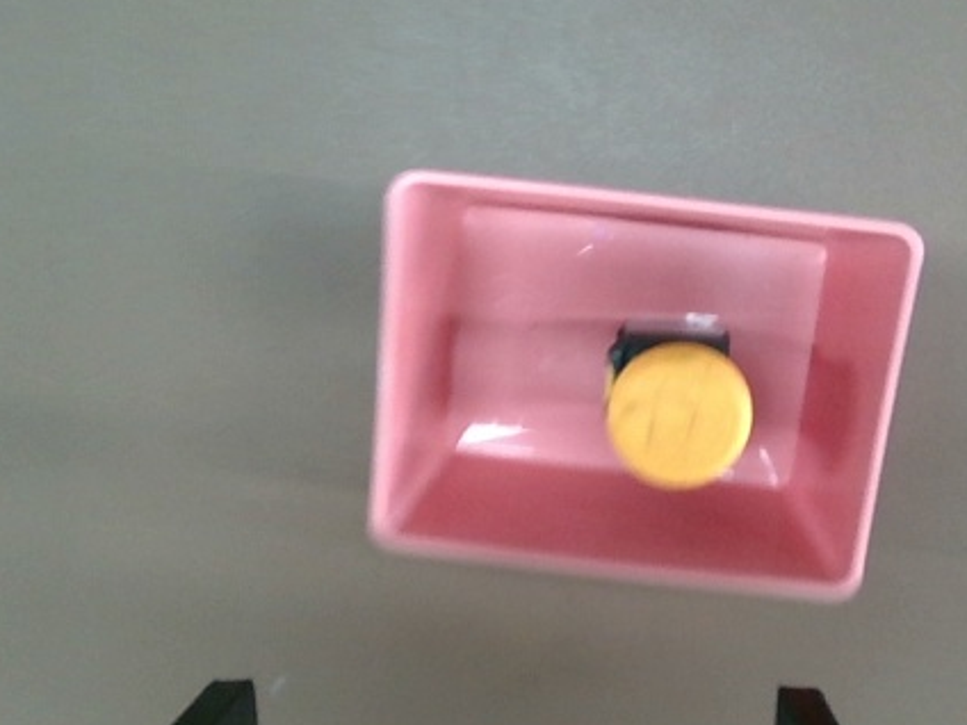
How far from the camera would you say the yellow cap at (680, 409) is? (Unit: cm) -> It's roughly 23.9 centimetres from the lens.
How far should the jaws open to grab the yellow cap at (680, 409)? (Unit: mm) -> 39 millimetres or so.
